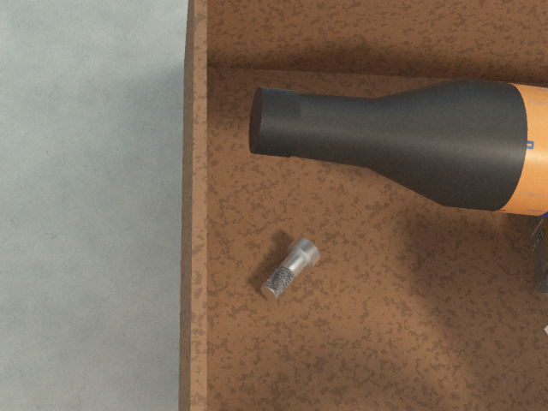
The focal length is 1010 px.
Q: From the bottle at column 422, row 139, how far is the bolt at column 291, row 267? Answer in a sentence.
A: distance from the bottle at column 422, row 139 to the bolt at column 291, row 267 is roughly 9.3 centimeters
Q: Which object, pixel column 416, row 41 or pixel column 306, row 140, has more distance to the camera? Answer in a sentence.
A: Between pixel column 416, row 41 and pixel column 306, row 140, the greater distance from the camera belongs to pixel column 416, row 41.
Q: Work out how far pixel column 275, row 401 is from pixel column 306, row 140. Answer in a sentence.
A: The direct distance between pixel column 275, row 401 and pixel column 306, row 140 works out to 12.0 centimeters.
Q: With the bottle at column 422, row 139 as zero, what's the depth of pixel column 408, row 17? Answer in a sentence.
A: Compared with the bottle at column 422, row 139, pixel column 408, row 17 is farther from the lens by 9.3 centimeters.
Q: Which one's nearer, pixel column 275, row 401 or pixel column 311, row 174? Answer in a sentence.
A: Of pixel column 275, row 401 and pixel column 311, row 174, the one in front from the camera's view is pixel column 275, row 401.
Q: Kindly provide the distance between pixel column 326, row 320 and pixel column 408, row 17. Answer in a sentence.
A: The Euclidean distance from pixel column 326, row 320 to pixel column 408, row 17 measures 16.8 centimeters.
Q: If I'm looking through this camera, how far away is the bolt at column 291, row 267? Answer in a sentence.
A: Relative to the camera, the bolt at column 291, row 267 sits at a depth of 48.8 centimeters.
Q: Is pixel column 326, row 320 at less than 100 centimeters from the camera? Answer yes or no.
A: Yes.
